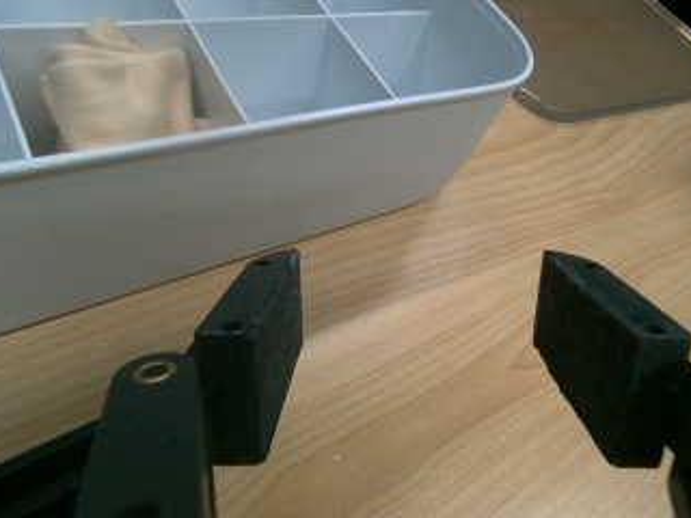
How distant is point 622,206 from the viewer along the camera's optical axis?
0.919 ft

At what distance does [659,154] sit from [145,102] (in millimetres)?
341

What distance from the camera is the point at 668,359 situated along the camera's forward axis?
0.065m

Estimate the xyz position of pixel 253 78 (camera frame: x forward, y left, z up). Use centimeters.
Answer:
(21.1, 4.1, 8.0)

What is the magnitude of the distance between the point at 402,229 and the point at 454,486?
0.113 meters

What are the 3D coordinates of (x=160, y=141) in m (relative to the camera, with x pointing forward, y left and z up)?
(0.113, 0.043, 0.028)

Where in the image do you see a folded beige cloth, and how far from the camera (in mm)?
(117, 91), 150 mm

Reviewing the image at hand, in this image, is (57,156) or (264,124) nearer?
(57,156)

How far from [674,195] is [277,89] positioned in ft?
0.886

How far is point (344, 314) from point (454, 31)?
0.478 ft

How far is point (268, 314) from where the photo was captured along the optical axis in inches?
3.04

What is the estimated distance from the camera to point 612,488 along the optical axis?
178 millimetres

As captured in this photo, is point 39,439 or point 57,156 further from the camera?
point 39,439

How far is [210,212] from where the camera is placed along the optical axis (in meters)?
0.149

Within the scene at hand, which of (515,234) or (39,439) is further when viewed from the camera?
(515,234)

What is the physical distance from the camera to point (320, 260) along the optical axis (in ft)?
0.664

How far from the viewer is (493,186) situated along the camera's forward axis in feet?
0.847

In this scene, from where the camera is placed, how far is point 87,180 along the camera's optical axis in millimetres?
112
